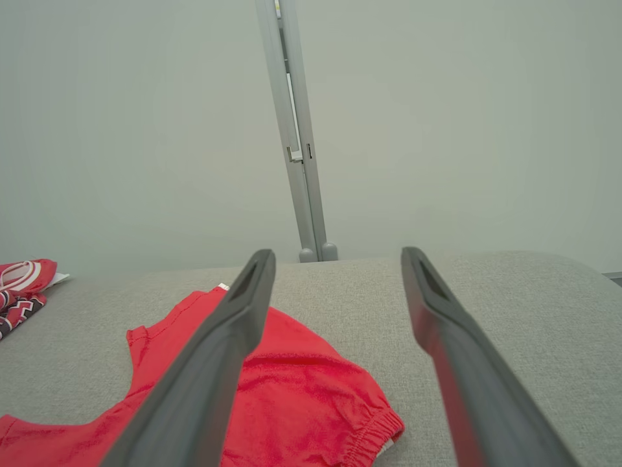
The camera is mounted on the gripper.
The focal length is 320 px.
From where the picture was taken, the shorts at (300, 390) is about 26.2 cm away.
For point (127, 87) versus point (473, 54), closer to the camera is point (473, 54).
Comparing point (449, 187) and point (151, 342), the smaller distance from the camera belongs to point (151, 342).
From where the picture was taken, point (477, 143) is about 67.0 cm away.
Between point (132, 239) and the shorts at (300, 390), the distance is 75.9 cm.
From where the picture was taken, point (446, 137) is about 67.2 cm away.
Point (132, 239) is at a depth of 85.7 cm.
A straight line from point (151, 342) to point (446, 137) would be 64.9 cm long.
